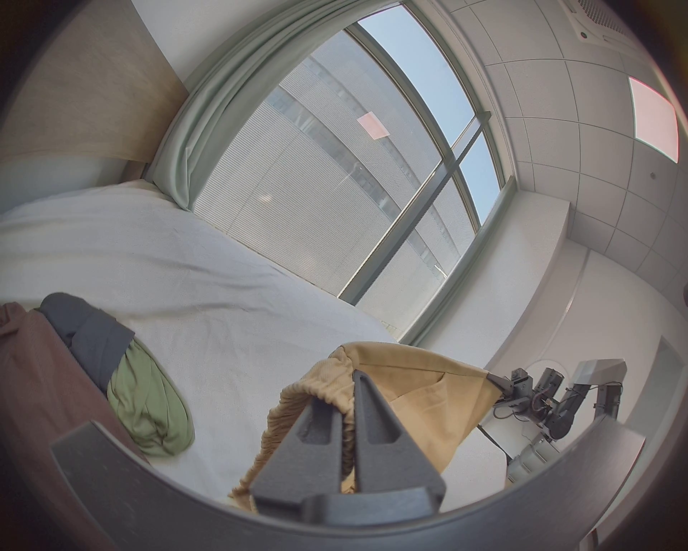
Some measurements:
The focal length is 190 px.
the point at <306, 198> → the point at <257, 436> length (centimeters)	121.7
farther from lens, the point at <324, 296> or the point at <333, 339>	point at <324, 296>
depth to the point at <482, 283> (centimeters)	178.0
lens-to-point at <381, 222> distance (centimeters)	148.4
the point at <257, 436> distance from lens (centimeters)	21.4
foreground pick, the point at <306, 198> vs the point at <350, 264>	point at <306, 198>
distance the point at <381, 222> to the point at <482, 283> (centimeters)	138.8
